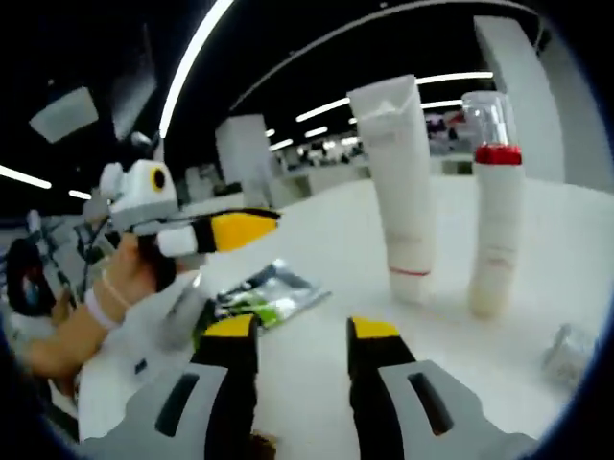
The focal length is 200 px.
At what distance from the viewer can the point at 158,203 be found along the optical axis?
0.17 meters

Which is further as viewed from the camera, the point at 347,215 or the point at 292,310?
the point at 347,215

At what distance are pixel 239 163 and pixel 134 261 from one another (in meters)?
4.31

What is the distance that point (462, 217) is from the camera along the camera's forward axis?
297mm

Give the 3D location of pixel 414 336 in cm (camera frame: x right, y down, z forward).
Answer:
(8.6, 8.3, 12.6)

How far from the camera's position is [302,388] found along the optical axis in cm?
11.0

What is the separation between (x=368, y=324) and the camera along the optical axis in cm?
9.3

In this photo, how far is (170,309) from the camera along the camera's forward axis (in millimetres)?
235

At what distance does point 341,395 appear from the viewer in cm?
9.9

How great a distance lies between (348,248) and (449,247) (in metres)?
0.15

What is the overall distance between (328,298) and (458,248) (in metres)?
0.19

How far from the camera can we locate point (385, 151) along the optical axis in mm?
135

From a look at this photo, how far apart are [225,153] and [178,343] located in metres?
4.59

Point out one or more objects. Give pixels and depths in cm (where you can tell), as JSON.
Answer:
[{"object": "glossy sachet", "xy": [274, 291], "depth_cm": 23.4}, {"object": "red-collared pump bottle", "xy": [494, 230]}, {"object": "cap", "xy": [568, 353]}, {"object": "white tube", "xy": [397, 182], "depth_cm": 13.6}]

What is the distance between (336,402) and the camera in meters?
0.09

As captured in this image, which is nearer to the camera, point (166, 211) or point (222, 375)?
point (222, 375)

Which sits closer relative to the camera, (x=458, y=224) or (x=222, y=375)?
(x=222, y=375)

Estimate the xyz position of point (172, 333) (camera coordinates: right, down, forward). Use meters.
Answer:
(-0.158, 0.124, 0.182)
